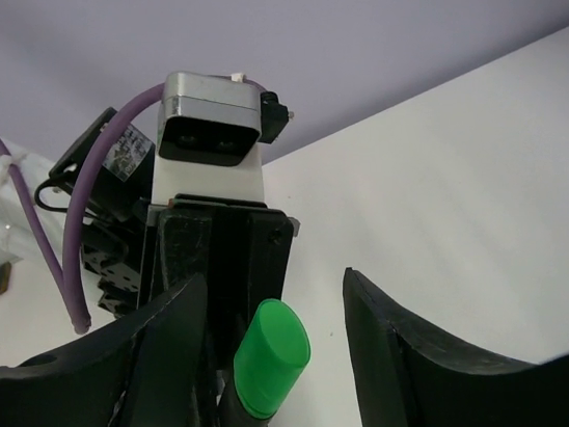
Question: How far into the scene is pixel 182,59, counting from the camera, in centimeters? Number only.
Answer: 58.5

Question: Depth reading at pixel 437,316, in centimeters? Number only.
Answer: 40.9

Question: I'd like to know the distance between pixel 168,325 and pixel 182,59. In centimeters, please. Number only.
Answer: 55.5

Question: I'd like the distance from the camera to pixel 162,58. In centimeters, please. Number only.
Answer: 58.0

Question: please estimate depth for pixel 510,318
In centimeters, please. Number only.
Answer: 38.1

Question: What's the depth to pixel 5,364, in centimeters? Number only.
Answer: 59.0

Question: Camera distance of pixel 301,137, in centimeters? Number only.
Answer: 70.4

Question: What's the length of the vector from pixel 437,316 to pixel 301,137, in centimeters? Number only.
Answer: 39.6

